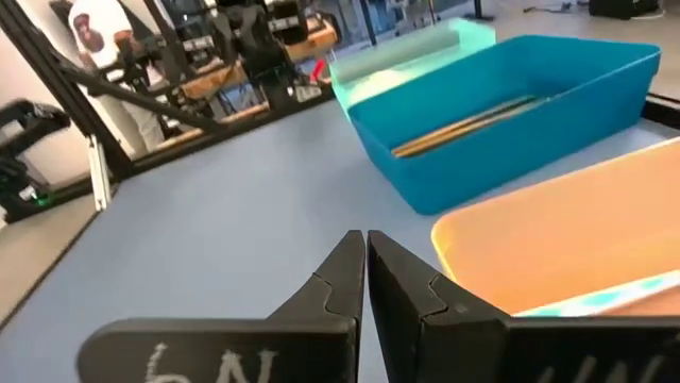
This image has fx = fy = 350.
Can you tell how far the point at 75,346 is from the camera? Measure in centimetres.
It's about 32.6 centimetres away.
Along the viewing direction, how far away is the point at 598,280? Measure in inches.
Around 8.1 inches.
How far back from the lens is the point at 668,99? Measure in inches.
Looks like 12.1 inches.
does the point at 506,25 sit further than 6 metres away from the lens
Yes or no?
No
